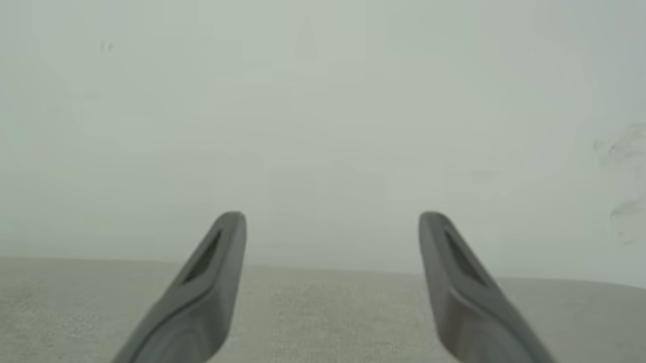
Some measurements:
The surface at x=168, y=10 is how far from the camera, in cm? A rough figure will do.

About 62 cm.

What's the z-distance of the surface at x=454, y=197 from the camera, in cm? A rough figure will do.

About 65 cm.

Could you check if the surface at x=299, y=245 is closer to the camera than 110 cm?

Yes.

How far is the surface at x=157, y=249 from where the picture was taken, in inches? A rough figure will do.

About 29 in.

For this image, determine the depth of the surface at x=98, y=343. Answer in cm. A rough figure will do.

About 36 cm.

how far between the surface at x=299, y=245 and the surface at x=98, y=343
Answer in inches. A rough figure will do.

About 15 in.

